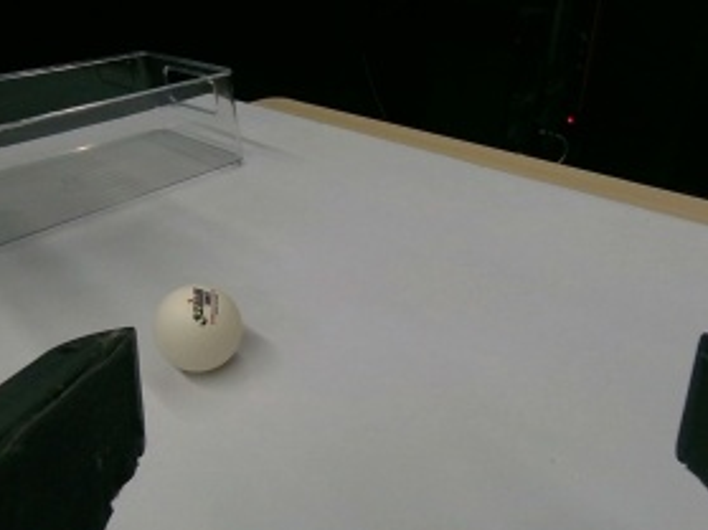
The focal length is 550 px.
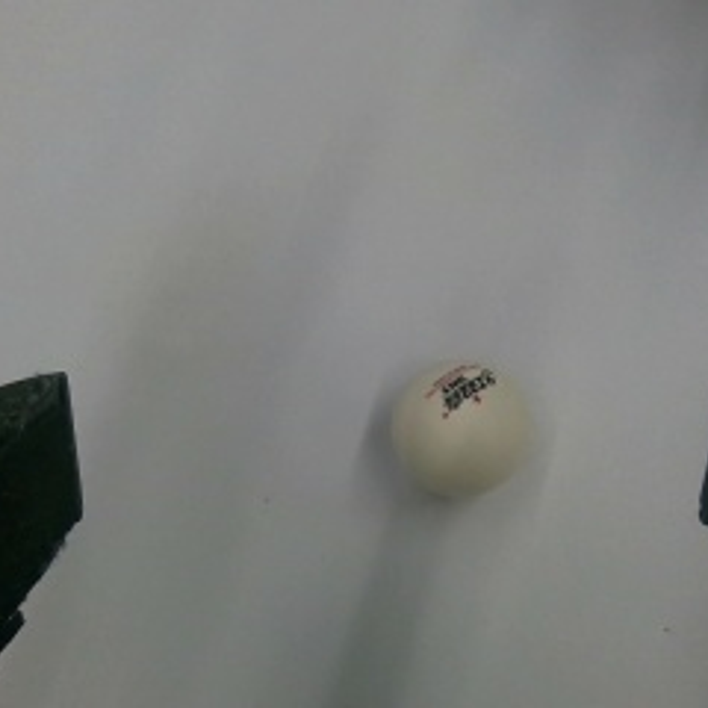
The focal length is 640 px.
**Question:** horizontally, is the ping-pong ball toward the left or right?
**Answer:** right

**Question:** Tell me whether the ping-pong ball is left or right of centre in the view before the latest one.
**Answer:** left

